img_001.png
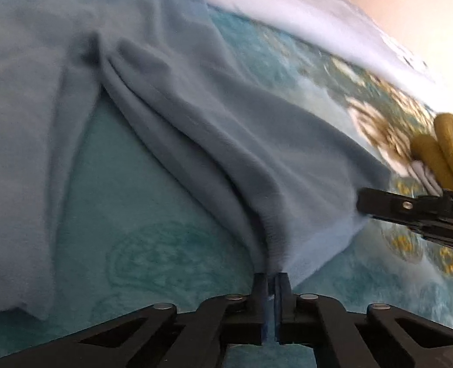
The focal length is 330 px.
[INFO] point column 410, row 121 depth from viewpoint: 564mm
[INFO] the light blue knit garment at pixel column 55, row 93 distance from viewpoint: 183mm
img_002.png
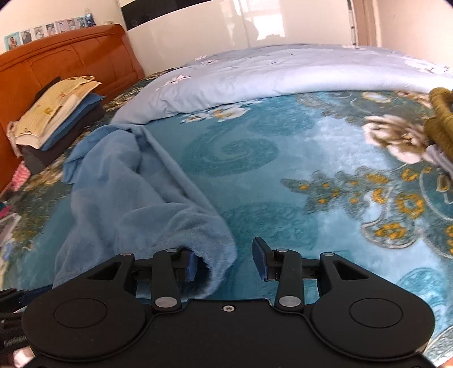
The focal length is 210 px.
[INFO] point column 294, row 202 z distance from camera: 209mm
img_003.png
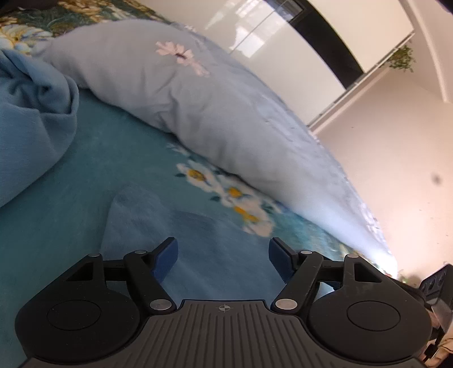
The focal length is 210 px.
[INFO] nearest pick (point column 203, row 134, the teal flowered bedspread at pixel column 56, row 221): the teal flowered bedspread at pixel column 56, row 221
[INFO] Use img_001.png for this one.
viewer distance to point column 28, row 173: 140mm
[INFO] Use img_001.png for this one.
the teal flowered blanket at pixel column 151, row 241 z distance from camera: 165mm
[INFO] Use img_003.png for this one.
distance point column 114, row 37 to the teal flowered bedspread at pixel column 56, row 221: 280mm
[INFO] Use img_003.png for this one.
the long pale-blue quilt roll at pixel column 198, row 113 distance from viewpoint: 261mm
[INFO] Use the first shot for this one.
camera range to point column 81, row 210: 157mm
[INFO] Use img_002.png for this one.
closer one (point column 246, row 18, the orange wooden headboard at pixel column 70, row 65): the orange wooden headboard at pixel column 70, row 65
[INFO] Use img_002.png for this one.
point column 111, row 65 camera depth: 1116mm
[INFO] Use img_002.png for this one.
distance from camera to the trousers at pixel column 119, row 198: 246mm
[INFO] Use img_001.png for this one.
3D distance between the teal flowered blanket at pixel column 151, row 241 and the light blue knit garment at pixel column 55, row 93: 114mm
